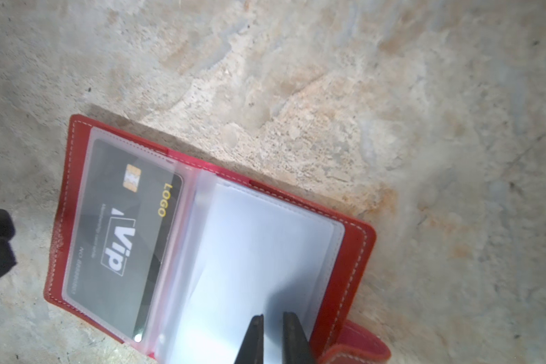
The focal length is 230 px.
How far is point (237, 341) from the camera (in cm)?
11.1
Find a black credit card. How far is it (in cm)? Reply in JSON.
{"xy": [131, 191], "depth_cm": 11.9}
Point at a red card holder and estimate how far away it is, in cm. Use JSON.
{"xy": [361, 345], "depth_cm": 9.9}
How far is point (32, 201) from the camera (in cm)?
14.4
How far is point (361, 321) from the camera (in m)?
0.102
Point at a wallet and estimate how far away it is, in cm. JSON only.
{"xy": [184, 249], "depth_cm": 11.6}
